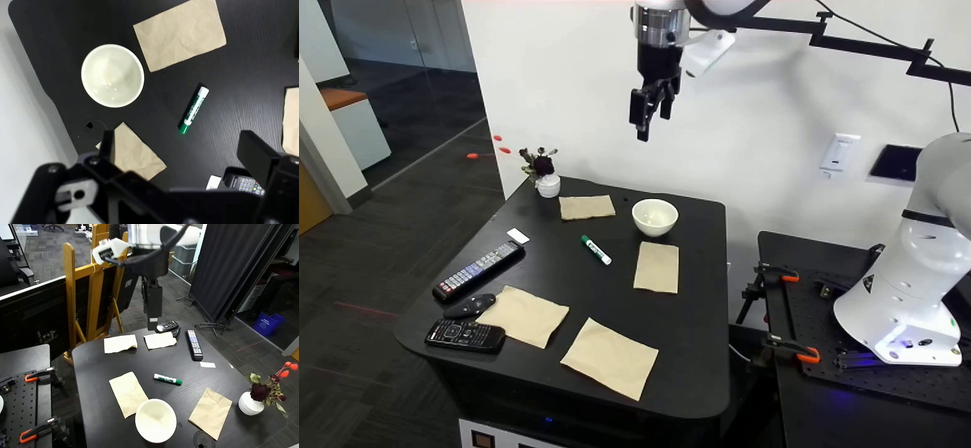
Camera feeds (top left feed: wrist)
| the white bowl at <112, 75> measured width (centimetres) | 12.6 |
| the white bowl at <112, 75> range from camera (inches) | 19.9 |
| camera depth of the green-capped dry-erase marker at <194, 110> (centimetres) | 51.2 |
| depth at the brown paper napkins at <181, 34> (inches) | 18.3 |
